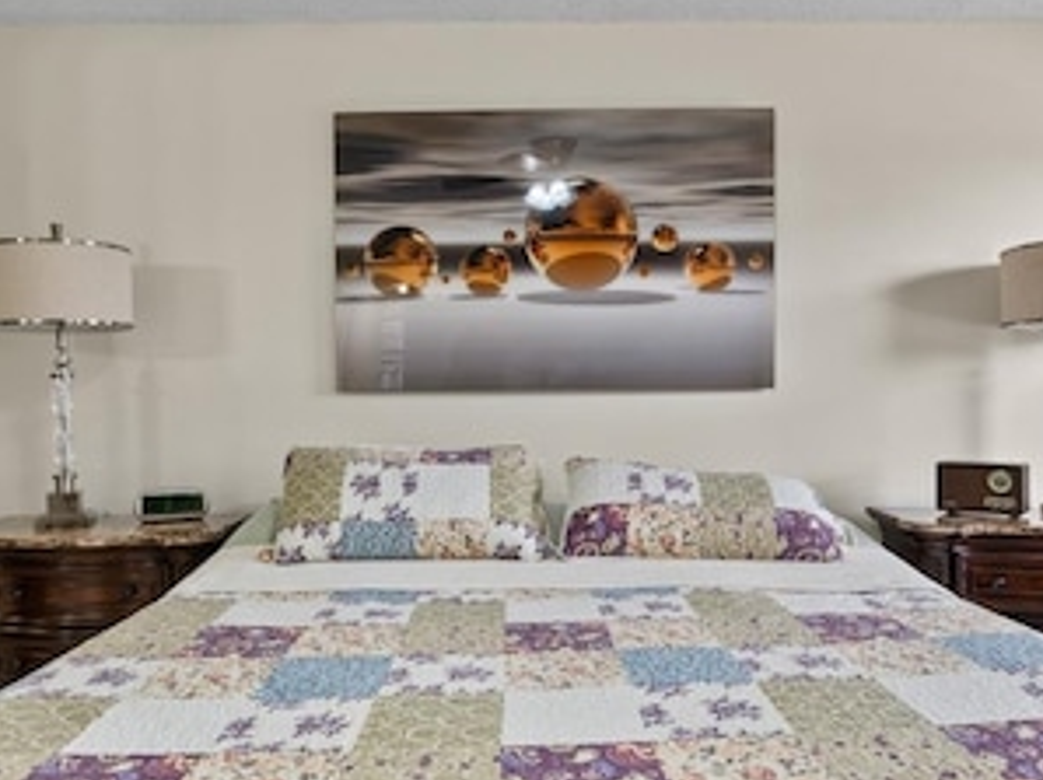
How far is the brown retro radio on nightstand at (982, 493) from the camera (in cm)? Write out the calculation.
Edges: (935, 488), (1030, 491)
Actual size ≈ 28.9 cm
Size in the image = sqrt((1030 - 935)^2 + (491 - 488)^2) = 95 px
Focal length ≈ 1000 px
Depth = focal length * actual size / size in the image = 1000 * 28.9 / 95 = 304.2 cm
